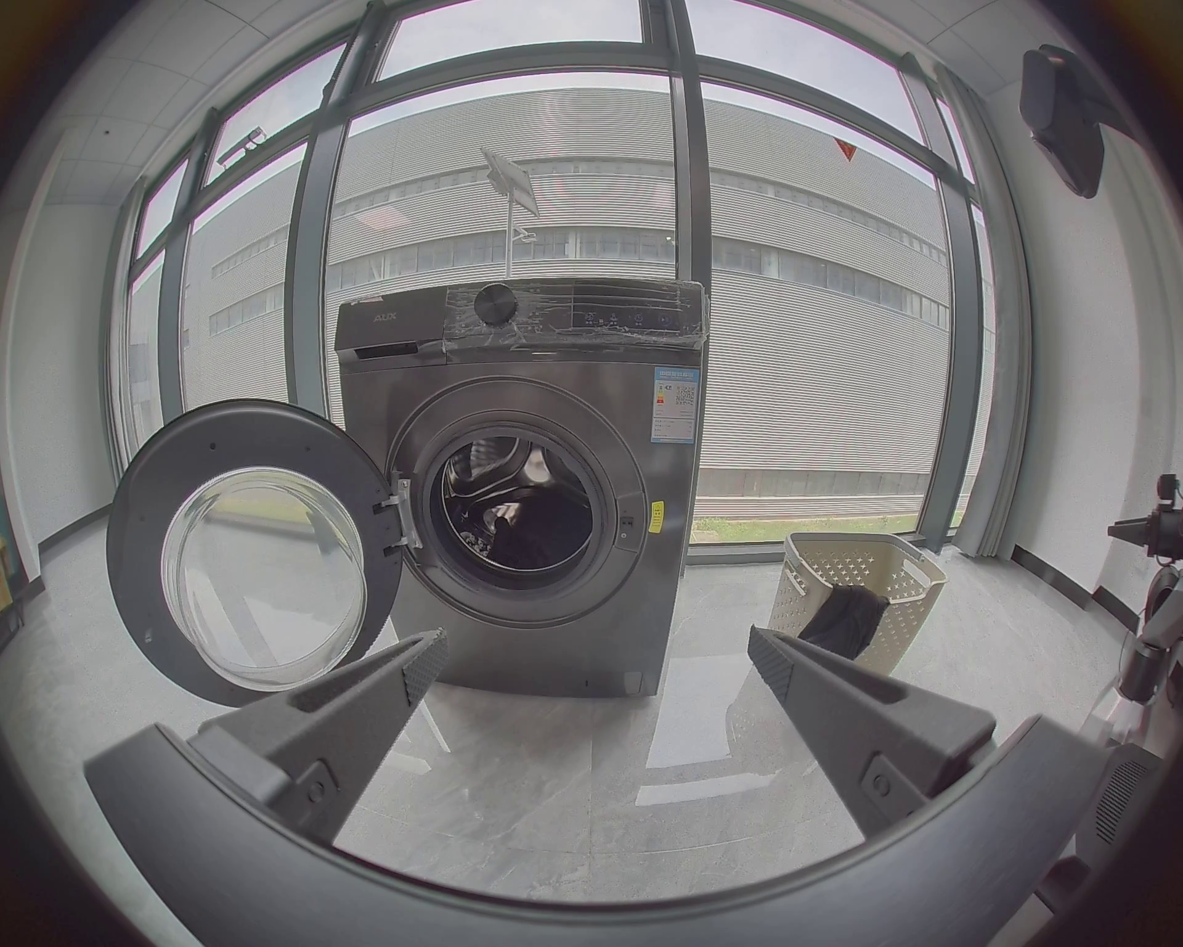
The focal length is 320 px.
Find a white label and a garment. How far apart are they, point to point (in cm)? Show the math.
White label: at (675, 386), depth ~ 44.8 cm
Garment: at (844, 626), depth ~ 46.7 cm
Gap in the image plane ~ 54.8 cm
Depth gap = 46.7 - 44.8 = 1.9 cm
Straight-line distance = sqrt(gap in the image plane**2 + depth gap**2) = sqrt(54.8**2 + 1.9**2) = 54.8 cm
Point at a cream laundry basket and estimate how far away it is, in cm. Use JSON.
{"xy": [864, 563], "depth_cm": 69.7}
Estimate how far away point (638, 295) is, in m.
0.413
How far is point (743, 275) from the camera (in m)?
0.945
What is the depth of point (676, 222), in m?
0.882
